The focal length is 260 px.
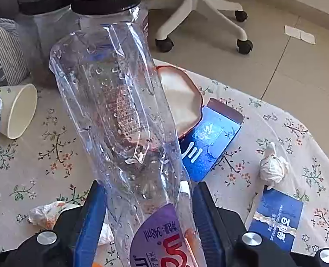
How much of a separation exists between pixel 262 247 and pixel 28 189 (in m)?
0.283

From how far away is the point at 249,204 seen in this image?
28.0cm

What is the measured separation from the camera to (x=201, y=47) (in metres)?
0.983

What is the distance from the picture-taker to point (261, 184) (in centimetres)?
29.0

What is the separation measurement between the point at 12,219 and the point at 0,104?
0.178m

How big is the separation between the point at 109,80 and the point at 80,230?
0.060m

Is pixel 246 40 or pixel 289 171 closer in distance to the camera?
pixel 289 171

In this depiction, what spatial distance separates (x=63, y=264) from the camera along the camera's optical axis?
6.9 cm

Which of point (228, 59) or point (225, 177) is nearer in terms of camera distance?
point (225, 177)

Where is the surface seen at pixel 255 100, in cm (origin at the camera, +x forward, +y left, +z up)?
(39.5, -14.3, 5.1)

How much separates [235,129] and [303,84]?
73.6cm

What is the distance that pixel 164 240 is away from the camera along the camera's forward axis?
99 millimetres

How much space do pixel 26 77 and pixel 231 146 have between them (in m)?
0.365

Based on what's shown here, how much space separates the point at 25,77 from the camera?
0.422 m

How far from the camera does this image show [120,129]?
10.3cm

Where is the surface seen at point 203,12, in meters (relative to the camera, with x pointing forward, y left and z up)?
(0.998, -0.166, 0.495)

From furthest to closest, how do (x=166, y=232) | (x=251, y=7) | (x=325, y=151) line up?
(x=251, y=7) → (x=325, y=151) → (x=166, y=232)

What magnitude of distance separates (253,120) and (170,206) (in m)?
0.300

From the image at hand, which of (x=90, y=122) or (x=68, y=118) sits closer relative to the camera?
(x=90, y=122)

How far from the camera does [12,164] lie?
0.299 m

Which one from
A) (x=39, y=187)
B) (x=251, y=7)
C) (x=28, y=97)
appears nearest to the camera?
(x=39, y=187)

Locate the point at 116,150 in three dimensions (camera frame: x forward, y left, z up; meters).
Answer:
(0.102, 0.018, -0.007)

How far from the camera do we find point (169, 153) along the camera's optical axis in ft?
0.349
